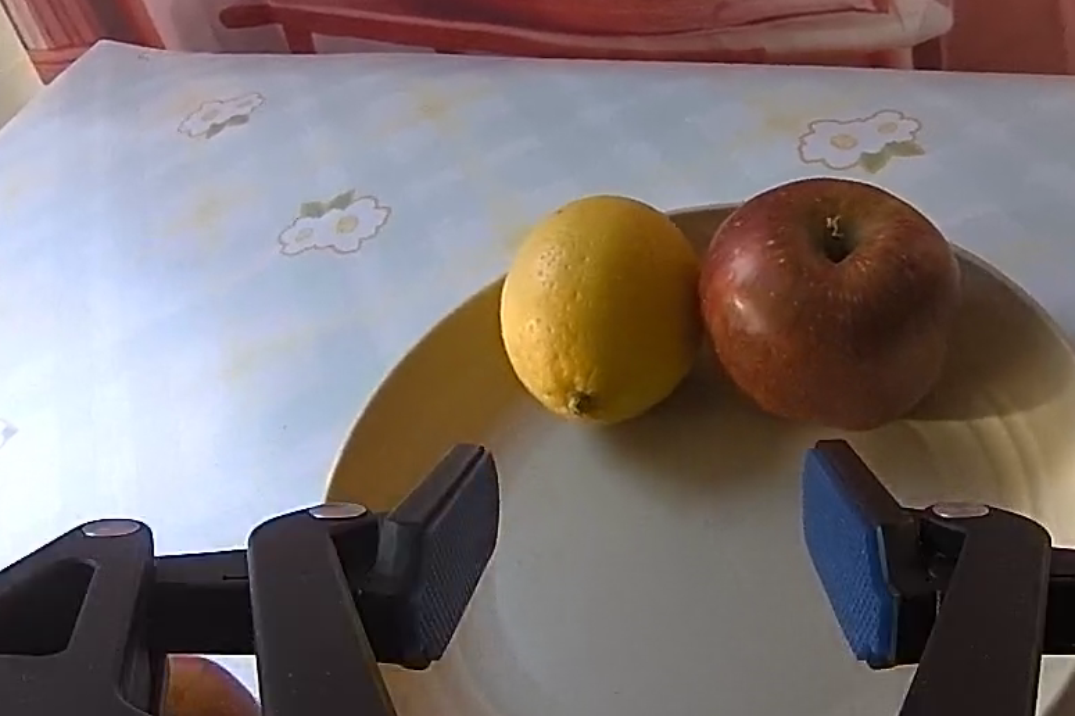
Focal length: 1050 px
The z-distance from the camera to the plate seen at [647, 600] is 25 cm.
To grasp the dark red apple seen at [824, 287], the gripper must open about 6 cm.
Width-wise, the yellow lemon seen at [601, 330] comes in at 5 cm.
